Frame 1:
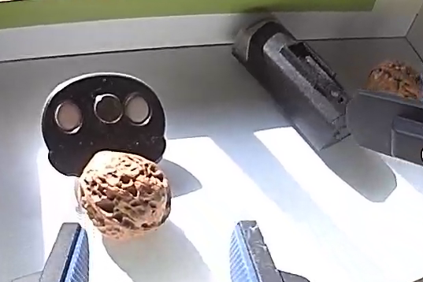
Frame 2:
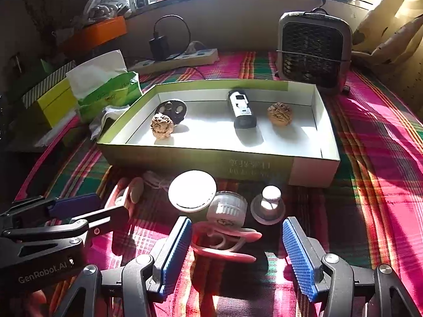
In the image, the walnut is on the right.
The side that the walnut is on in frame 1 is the left.
